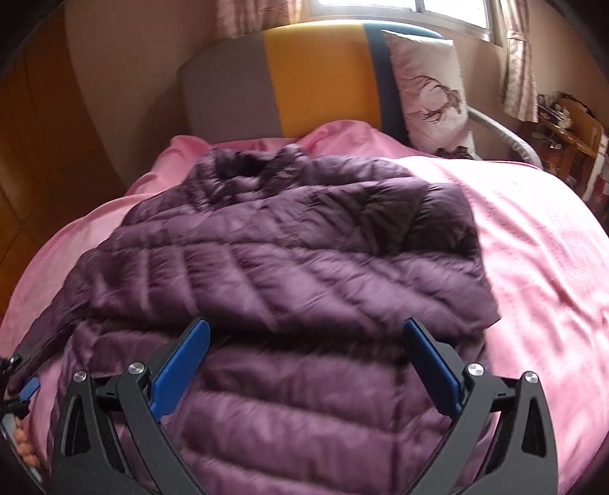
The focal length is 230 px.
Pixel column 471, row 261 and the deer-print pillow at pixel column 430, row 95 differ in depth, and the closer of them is pixel column 471, row 261.
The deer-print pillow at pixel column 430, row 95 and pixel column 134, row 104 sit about 147.6 centimeters from each other.
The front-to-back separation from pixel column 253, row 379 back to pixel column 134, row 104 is 71.6 centimeters.
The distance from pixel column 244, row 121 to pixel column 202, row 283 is 82.5 centimeters.
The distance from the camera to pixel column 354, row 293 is 17.2 centimeters.
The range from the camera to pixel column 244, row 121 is 79.2 centimeters.
